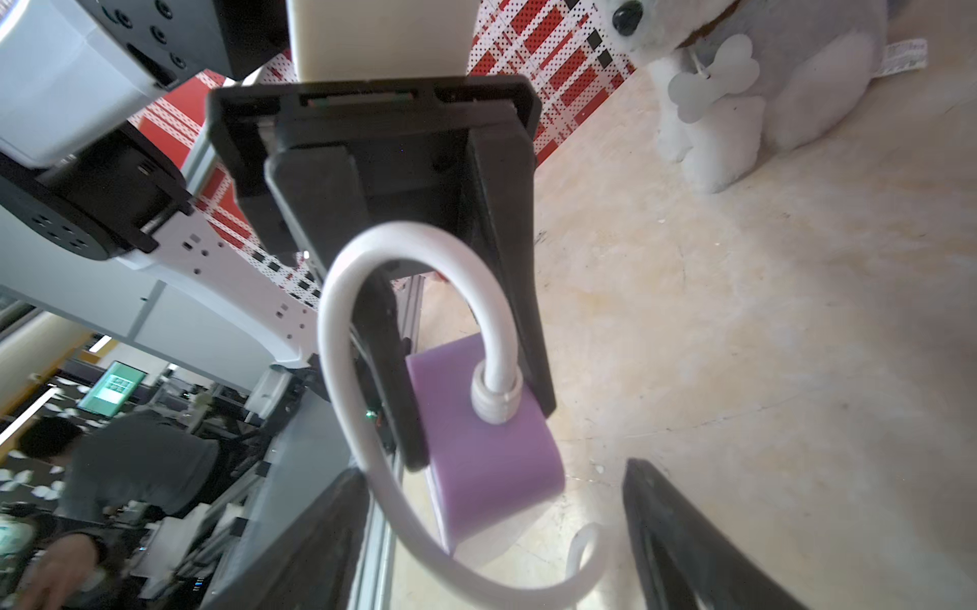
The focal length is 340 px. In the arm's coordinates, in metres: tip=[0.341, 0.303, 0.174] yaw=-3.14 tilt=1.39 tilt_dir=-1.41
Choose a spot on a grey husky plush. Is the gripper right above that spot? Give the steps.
Grey husky plush: at (819, 41)
Where the gripper would land: (494, 494)
Error right in the picture: about 0.217 m
Error up in the picture: about 0.244 m
Picture right, in the arm's axes = (cos(yaw), sin(yaw)) = (cos(-3.14), sin(-3.14)) = (-1.000, -0.002)
Picture up, in the arm's axes = (-sin(yaw), cos(yaw)) = (0.002, -1.000)
Move = error right * picture right + error up * picture up = 0.217 * (-1.000, -0.002) + 0.244 * (0.002, -1.000) = (-0.217, -0.244) m
Goal = tip + move = (0.341, 0.303) + (-0.217, -0.244) = (0.124, 0.059) m
Length of the move = sqrt((-0.217)^2 + (-0.244)^2) = 0.327 m
Lined up (within 0.02 m)? 0.327 >= 0.02, so no
